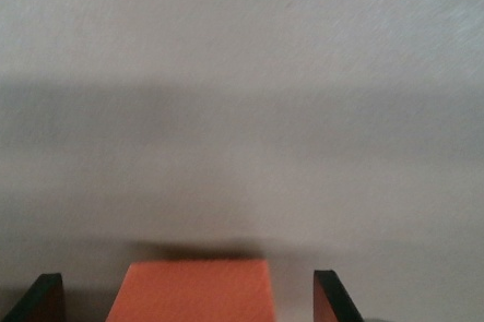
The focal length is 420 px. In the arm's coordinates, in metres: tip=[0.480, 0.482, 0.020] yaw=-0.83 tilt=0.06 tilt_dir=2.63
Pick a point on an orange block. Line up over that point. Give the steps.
Orange block: pixel (190, 314)
Spot straight below the gripper: (188, 278)
Offset right in the image ≈ 0.003 m
Offset up in the image ≈ -0.003 m
Image right, in the arm's axes = (cos(yaw), sin(yaw)) = (cos(-0.83), sin(-0.83)) = (0.675, -0.738)
Image up, in the arm's axes = (-sin(yaw), cos(yaw)) = (0.738, 0.675)
Move = offset right × image right + offset up × image up = 0.003 × (0.675, -0.738) + (-0.003) × (0.738, 0.675) = (0.000, -0.004) m
Goal = tip + move = (0.480, 0.482) + (0.000, -0.004) = (0.480, 0.478) m
Distance to move = √(0.000² + (-0.004)²) = 0.004 m
Lined up before the move (within 0.02 m)? 0.004 < 0.02, so yes
